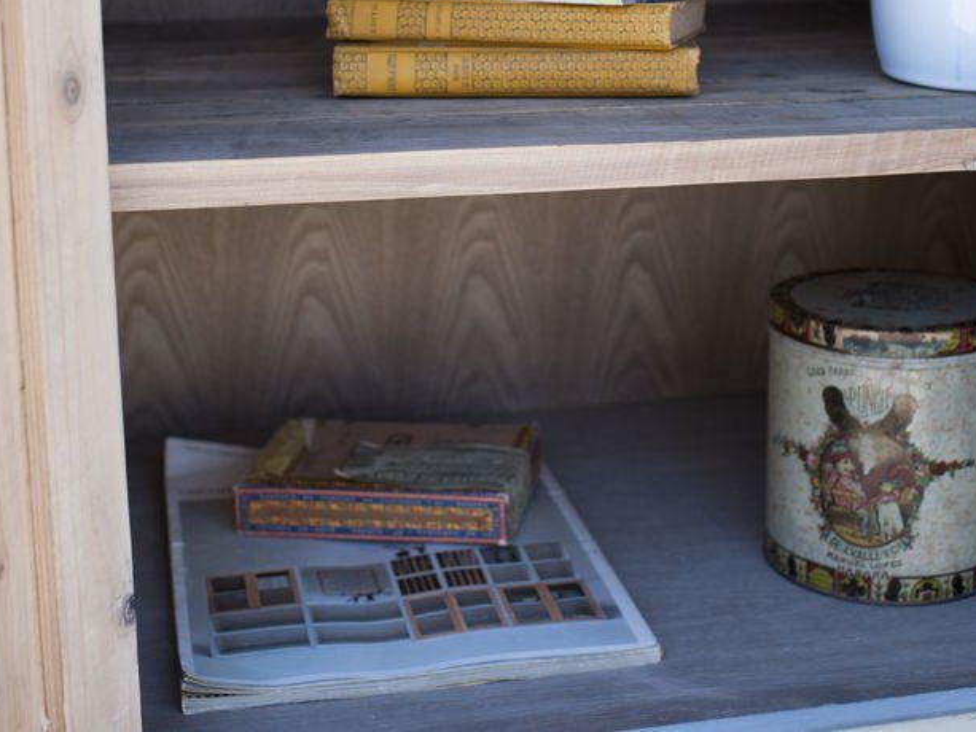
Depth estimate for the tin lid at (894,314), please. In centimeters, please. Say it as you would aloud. One hundred seventy centimetres.
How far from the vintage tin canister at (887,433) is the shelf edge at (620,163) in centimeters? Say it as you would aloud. Thirty centimetres.
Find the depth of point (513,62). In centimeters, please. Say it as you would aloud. One hundred sixty-two centimetres.
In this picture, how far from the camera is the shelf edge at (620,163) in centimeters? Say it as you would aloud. One hundred fifty centimetres.
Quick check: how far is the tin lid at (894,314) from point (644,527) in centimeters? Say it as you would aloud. Twenty-six centimetres.
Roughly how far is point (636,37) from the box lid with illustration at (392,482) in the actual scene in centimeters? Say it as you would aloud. Thirty-eight centimetres.
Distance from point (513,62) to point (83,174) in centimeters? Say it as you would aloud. Thirty-three centimetres.
